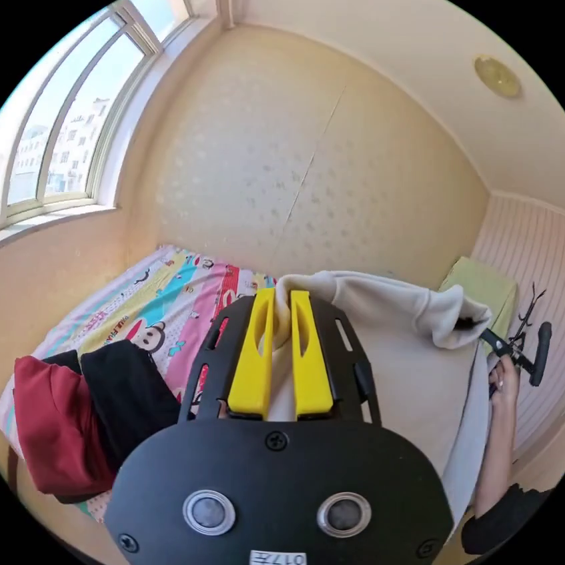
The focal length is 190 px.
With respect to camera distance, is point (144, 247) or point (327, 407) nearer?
point (327, 407)

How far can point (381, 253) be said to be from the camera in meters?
1.675

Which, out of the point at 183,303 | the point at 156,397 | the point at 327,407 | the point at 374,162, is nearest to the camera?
the point at 327,407

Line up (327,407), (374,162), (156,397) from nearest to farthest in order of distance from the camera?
(327,407)
(156,397)
(374,162)

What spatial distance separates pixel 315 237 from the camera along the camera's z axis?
1586mm

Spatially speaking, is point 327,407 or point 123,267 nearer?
point 327,407

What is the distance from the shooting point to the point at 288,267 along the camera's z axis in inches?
65.65

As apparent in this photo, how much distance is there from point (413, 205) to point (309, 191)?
1.064 m

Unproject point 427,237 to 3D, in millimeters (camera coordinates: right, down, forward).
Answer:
(1552, -509, 1638)

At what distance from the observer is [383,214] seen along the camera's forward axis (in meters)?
1.533

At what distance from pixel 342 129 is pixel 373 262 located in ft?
4.093

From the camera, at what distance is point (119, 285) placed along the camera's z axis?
30.72 inches

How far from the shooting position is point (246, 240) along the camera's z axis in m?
1.548

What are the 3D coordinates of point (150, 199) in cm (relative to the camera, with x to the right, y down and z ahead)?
(-115.4, -74.6, 133.2)

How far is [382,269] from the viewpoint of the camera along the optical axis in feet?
5.730

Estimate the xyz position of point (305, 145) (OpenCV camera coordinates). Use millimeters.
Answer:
(179, -1106, 1296)

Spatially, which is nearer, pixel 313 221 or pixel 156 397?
pixel 156 397

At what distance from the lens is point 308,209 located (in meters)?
1.491

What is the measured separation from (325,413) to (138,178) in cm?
201.1

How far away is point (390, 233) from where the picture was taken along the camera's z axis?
5.263ft

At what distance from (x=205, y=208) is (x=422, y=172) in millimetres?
2074

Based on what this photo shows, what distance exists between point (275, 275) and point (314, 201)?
0.715m

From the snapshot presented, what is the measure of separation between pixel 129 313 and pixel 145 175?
1334 millimetres
